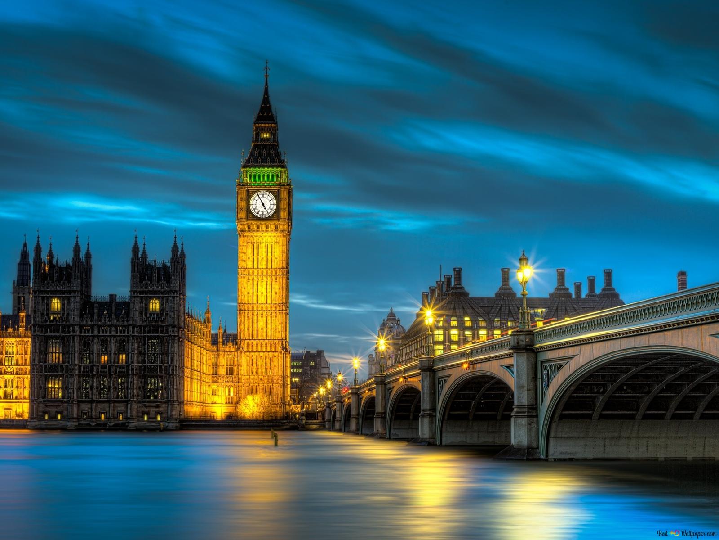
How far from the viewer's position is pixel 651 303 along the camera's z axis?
33.9 m

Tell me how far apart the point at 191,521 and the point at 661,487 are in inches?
646

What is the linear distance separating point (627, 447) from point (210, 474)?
19451 millimetres

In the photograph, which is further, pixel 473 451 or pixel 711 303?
pixel 473 451

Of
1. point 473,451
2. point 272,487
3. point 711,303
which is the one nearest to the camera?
point 711,303

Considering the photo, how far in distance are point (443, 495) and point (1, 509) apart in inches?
488

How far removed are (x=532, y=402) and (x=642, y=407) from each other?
482 centimetres

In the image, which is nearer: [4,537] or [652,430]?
[4,537]

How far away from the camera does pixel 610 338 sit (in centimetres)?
3762

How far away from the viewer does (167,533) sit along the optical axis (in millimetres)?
21969

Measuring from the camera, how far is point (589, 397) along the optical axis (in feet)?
151

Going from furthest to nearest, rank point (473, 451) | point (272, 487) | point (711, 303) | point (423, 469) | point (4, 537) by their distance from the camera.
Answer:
point (473, 451), point (423, 469), point (272, 487), point (711, 303), point (4, 537)

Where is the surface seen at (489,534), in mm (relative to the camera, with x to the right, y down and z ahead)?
(2642, 5371, 21625)

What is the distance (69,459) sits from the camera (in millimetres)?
56000

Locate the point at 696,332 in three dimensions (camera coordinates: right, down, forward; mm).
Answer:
(9720, 1807, 30688)

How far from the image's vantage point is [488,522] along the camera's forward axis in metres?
23.9

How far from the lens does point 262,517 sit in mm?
25156

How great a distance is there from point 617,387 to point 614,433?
182 inches

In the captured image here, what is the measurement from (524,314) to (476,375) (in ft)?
37.0

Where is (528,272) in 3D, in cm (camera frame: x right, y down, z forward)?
(782, 11, 4934)

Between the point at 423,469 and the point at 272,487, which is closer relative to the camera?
the point at 272,487

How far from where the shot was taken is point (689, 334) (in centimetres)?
3116

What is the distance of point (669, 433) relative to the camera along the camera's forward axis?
49031 mm
